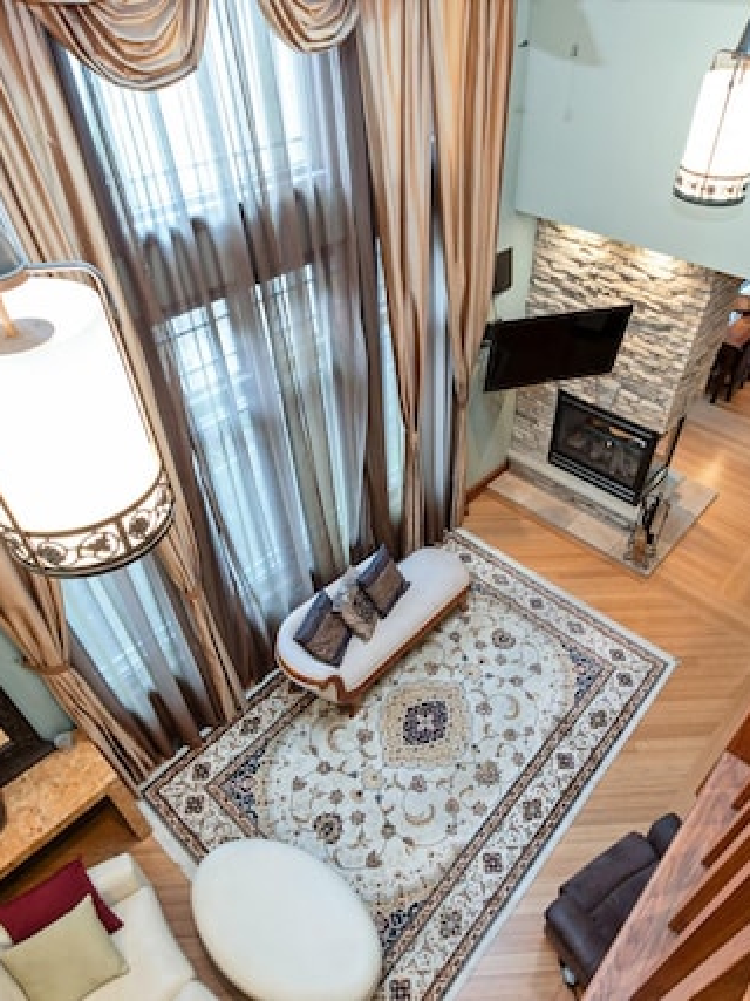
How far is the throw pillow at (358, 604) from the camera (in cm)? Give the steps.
Edges: (340, 577), (370, 639)
Actual span: about 37.4 cm
Span in the image = sqrt((370 - 340)^2 + (639 - 577)^2) = 69 px
Focal length: about 680 px
Distance from the camera = focal length * actual span / span in the image = 680 * 37.4 / 69 = 368.6 cm
